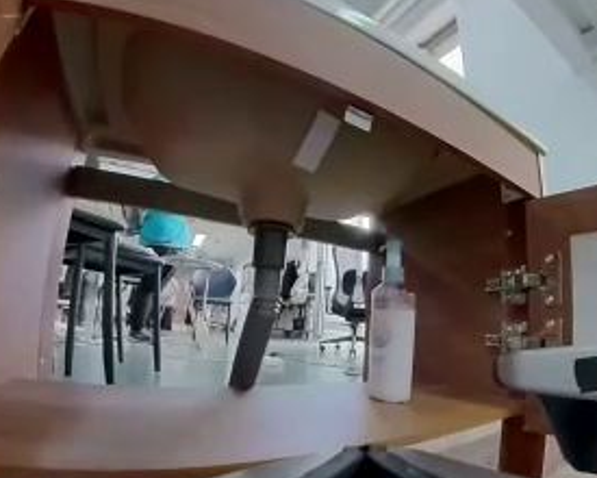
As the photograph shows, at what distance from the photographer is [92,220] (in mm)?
731

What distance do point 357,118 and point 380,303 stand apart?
209 mm

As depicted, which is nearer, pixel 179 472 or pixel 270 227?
pixel 179 472

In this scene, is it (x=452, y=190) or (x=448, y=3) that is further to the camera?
(x=448, y=3)

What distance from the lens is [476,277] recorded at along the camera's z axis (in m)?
0.424

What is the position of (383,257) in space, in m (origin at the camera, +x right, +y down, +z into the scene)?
(0.172, 0.036, 0.651)

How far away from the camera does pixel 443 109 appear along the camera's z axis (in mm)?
291

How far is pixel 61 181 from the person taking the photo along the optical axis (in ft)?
1.387

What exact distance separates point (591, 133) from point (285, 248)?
8.738ft

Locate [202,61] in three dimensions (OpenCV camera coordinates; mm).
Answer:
(-88, -158, 282)

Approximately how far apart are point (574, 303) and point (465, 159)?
0.201 m

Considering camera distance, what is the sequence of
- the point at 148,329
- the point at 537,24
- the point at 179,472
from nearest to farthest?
the point at 179,472
the point at 537,24
the point at 148,329

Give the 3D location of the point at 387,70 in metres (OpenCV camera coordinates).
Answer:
(0.073, -0.149, 0.267)

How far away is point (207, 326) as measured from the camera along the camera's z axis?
12.576ft

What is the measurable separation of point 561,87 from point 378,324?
294.1cm

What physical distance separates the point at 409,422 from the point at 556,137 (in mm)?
2783

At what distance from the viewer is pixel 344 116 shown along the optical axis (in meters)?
0.332

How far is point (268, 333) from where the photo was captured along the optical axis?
38.0 centimetres

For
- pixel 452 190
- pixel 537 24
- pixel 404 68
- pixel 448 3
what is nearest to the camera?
pixel 404 68

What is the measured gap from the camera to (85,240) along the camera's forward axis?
0.801 meters

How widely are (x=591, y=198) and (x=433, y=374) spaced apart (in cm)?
34.4

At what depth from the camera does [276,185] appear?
1.206ft

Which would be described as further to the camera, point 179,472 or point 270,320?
point 270,320
